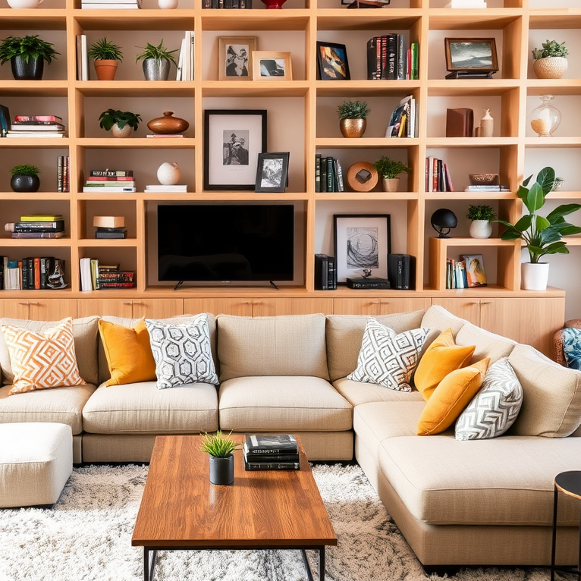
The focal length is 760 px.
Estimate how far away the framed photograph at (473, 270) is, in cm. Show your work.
Edge pixels: (470, 254), (476, 286)
Real span ≈ 22.2 cm
Apparent span = √((476 - 470)² + (286 - 254)²) = 33 px
Distance = focal length × real span / apparent span = 760 × 22.2 / 33 = 511.3 cm
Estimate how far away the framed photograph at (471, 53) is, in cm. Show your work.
Edge pixels: (445, 56), (497, 56)
Real span ≈ 34.7 cm
Apparent span = 497 - 445 = 52 px
Distance = focal length × real span / apparent span = 760 × 34.7 / 52 = 507.2 cm
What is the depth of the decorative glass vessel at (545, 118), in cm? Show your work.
Edge pixels: (545, 95), (544, 136)
Real span ≈ 26.9 cm
Apparent span = √((545 - 544)² + (136 - 95)²) = 41 px
Distance = focal length × real span / apparent span = 760 × 26.9 / 41 = 498.6 cm
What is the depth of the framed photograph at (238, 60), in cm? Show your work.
Edge pixels: (233, 35), (233, 79)
Real span ≈ 29.9 cm
Apparent span = 79 - 35 = 44 px
Distance = focal length × real span / apparent span = 760 × 29.9 / 44 = 516.5 cm
